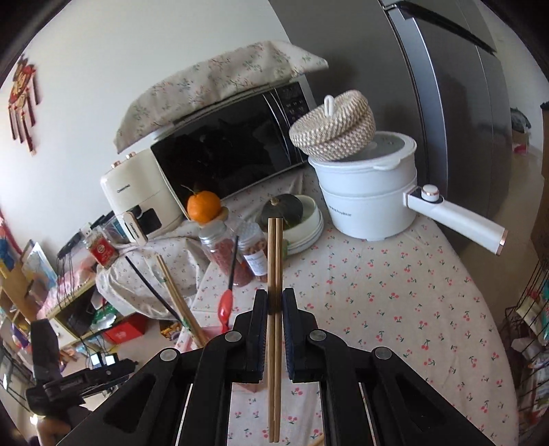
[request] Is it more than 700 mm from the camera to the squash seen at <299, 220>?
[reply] no
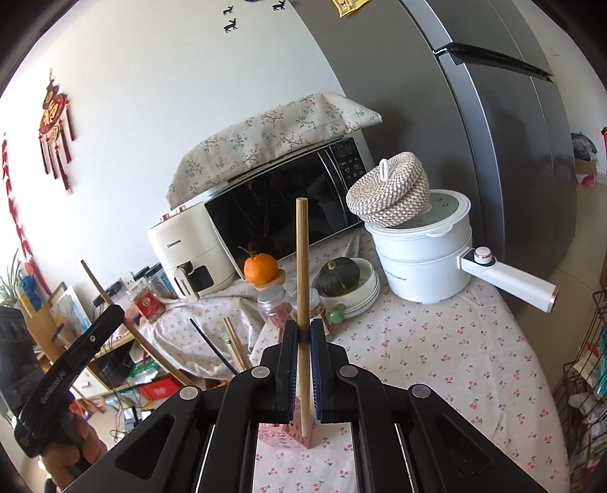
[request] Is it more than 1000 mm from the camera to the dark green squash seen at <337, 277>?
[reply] no
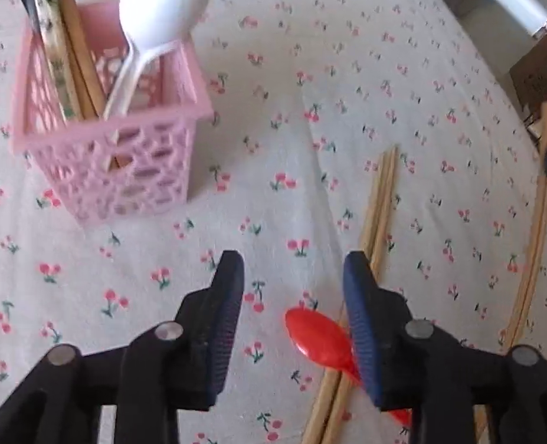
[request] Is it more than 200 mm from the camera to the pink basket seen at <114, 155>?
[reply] no
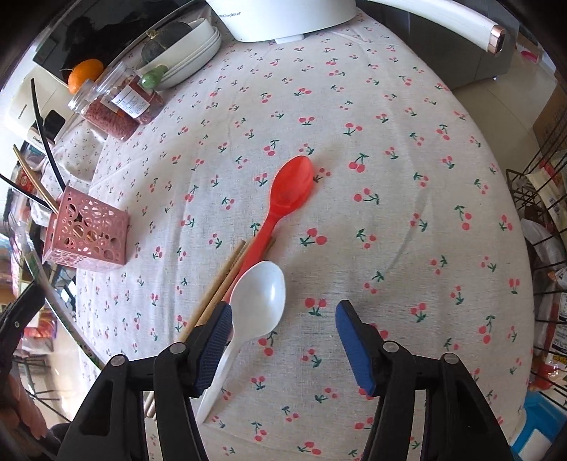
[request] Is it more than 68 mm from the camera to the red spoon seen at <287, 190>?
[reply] yes
